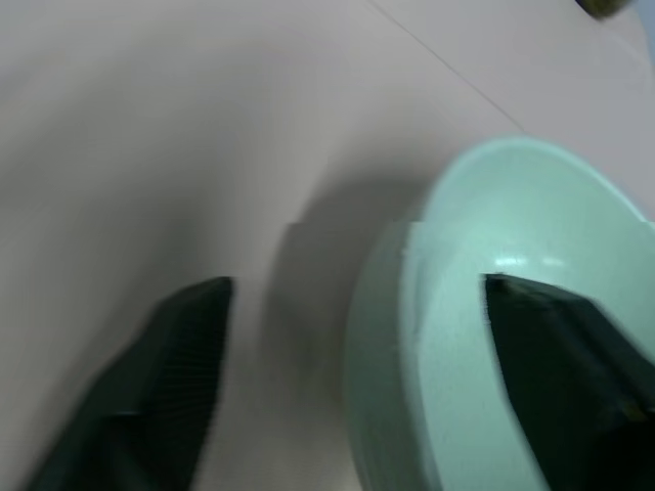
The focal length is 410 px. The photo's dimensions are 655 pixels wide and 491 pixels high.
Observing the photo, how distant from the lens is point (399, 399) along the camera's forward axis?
79 mm

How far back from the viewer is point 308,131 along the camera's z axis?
159 mm

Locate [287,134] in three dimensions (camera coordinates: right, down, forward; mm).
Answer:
(-13, -42, 153)

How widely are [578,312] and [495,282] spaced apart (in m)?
0.02

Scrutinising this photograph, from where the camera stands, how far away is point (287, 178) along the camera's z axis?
0.15 m

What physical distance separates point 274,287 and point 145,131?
6.3cm

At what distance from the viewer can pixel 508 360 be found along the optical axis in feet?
0.28

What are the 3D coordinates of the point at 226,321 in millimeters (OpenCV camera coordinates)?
(-21, 17, 91)

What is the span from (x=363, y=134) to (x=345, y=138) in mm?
11

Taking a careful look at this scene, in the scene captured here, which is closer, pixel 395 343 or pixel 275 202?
pixel 395 343

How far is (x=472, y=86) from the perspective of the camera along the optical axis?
0.795 feet

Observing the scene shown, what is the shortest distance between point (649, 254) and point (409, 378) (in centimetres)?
14.4

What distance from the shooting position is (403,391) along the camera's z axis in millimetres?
79

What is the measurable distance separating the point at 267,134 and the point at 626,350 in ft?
0.41

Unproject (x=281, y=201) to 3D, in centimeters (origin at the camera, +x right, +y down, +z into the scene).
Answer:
(-1.4, -1.5, 14.1)

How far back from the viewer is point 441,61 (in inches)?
9.28

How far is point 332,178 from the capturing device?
0.514 feet

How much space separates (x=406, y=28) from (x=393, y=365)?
20.8 cm

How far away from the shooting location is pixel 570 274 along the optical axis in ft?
0.57
